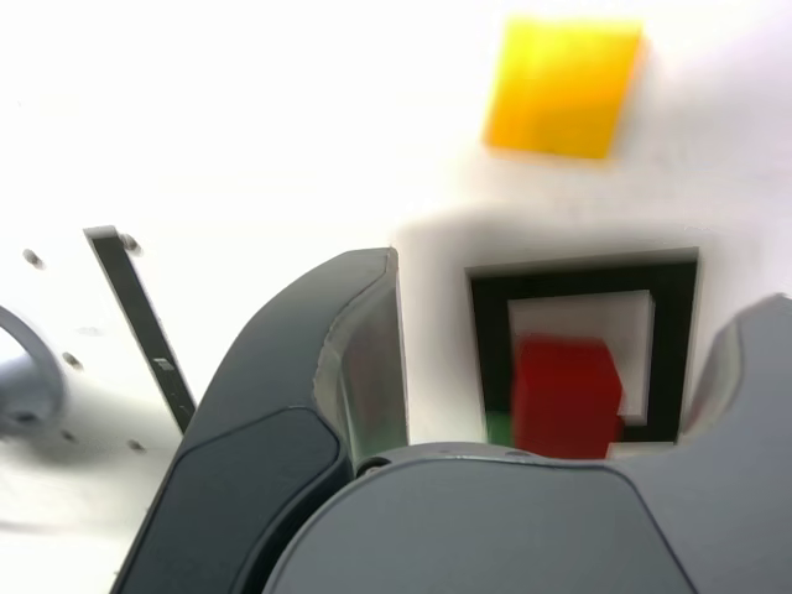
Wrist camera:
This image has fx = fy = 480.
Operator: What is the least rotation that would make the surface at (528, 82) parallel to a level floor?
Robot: roughly 4 degrees
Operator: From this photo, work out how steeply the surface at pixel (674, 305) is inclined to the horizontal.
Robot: roughly 0 degrees
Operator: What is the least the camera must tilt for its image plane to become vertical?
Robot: roughly 62 degrees
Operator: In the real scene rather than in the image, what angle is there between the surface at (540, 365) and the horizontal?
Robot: roughly 87 degrees
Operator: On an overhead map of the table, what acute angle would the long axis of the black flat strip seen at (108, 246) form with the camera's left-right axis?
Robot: roughly 78 degrees
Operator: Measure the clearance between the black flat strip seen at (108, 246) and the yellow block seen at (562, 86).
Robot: roughly 7.4 in
